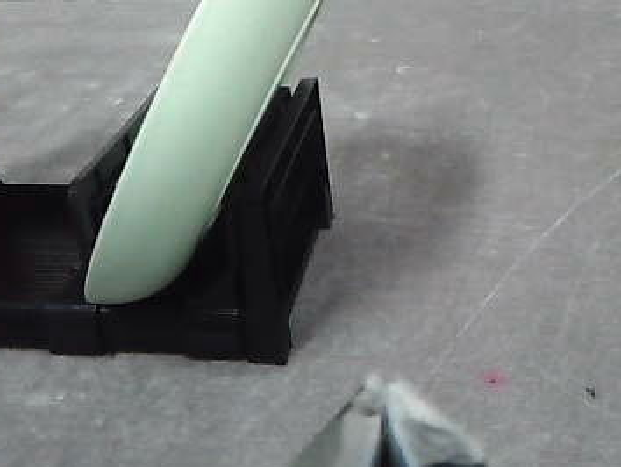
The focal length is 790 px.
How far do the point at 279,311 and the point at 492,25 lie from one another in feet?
1.36

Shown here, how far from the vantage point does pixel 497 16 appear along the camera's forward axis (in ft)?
2.17

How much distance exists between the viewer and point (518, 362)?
30.8 centimetres

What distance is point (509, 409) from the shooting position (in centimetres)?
28.6

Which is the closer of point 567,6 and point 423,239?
point 423,239

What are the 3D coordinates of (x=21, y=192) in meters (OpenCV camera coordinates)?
(-0.151, -0.021, 0.435)

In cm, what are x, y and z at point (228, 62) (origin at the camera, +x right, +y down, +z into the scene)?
(-2.4, -5.1, 23.9)

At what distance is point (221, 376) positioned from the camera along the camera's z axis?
322 millimetres

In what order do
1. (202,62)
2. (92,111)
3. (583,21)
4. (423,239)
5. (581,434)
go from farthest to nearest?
1. (583,21)
2. (92,111)
3. (423,239)
4. (581,434)
5. (202,62)

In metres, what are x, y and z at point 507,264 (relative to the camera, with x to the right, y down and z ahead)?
(0.092, 0.014, 0.364)

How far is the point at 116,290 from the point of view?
28.9 centimetres

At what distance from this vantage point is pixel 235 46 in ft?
0.79

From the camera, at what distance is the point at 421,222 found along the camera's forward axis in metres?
0.40

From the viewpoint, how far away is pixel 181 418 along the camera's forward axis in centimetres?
30.3

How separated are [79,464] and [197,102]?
0.14m

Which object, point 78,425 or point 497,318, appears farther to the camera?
point 497,318

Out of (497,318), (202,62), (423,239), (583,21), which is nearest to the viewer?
(202,62)

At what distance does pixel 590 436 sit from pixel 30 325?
228 mm

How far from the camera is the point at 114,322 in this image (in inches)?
13.10

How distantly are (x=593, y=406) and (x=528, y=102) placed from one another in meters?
0.28

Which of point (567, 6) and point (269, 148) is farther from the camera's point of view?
point (567, 6)

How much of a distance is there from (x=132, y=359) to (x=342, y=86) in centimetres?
29.4
